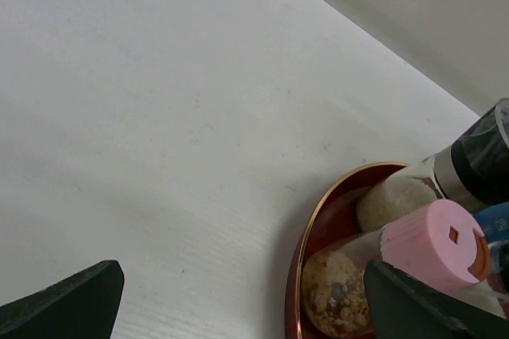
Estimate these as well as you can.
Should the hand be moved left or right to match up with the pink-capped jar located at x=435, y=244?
Should be right.
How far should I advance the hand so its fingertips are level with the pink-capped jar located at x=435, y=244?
Around 38 millimeters to go.
